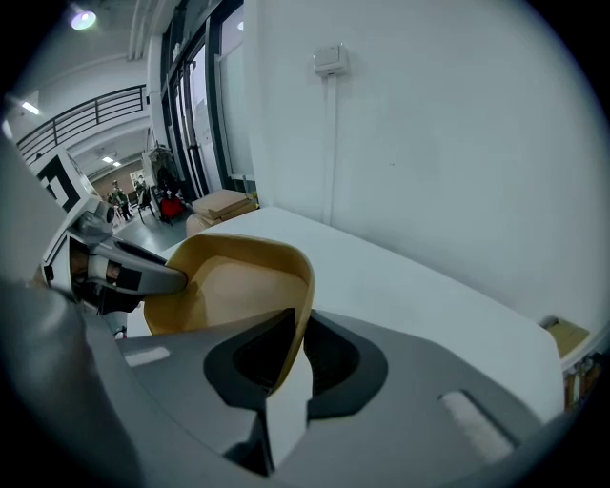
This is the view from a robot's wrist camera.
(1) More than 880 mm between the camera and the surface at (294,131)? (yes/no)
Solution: no
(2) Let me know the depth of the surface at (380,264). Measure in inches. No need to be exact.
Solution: Roughly 13 in.
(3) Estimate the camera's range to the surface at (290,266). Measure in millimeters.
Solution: The surface at (290,266) sits about 141 mm away.
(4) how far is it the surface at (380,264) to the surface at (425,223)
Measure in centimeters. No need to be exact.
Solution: My estimate is 17 cm.
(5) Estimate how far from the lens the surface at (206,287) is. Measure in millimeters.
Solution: Close to 152 mm.
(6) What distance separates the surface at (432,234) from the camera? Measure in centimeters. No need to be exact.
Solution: The depth is 31 cm.
